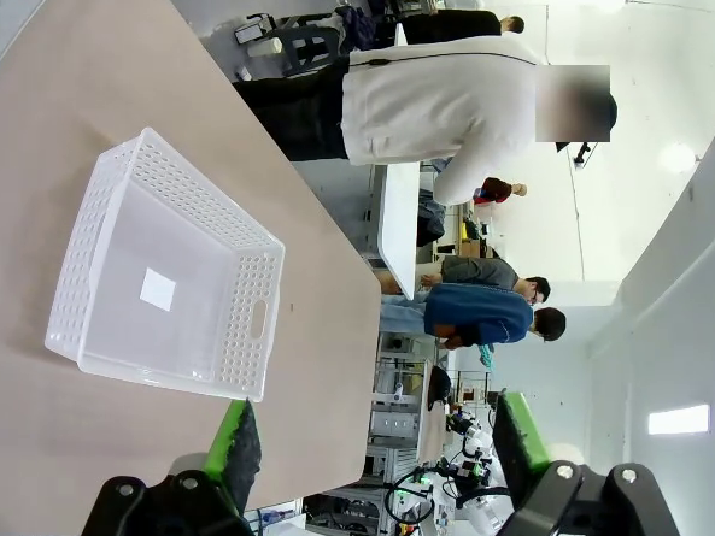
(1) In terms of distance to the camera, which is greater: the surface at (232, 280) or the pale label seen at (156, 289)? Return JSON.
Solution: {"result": "surface at (232, 280)"}
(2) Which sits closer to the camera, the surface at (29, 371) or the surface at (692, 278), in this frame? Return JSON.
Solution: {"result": "surface at (29, 371)"}
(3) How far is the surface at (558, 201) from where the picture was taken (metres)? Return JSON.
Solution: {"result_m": 3.88}
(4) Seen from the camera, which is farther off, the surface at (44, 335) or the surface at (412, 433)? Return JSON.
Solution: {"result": "surface at (412, 433)"}
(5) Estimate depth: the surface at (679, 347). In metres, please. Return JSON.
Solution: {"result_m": 2.33}
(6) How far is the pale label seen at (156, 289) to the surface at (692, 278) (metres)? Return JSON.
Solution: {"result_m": 2.93}
